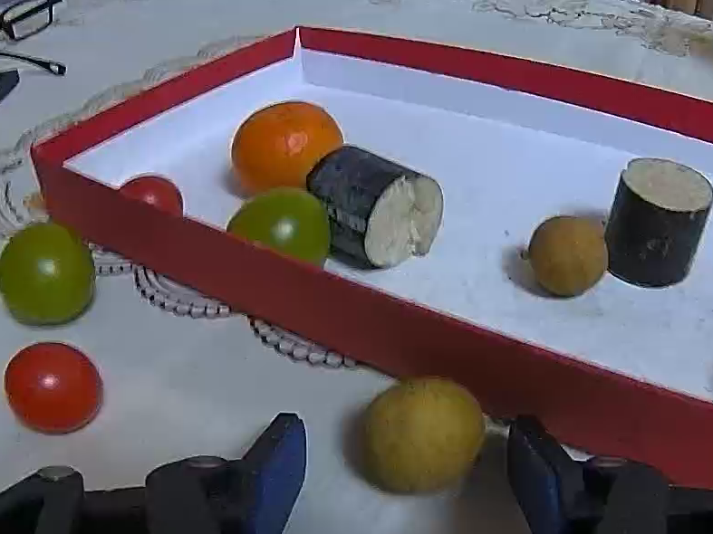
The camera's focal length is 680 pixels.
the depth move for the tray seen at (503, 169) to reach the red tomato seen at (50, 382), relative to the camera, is closer
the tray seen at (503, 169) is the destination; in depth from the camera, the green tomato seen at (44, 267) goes farther
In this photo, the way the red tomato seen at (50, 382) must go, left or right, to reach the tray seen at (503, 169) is right.
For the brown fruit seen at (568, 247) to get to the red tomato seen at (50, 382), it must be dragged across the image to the left.
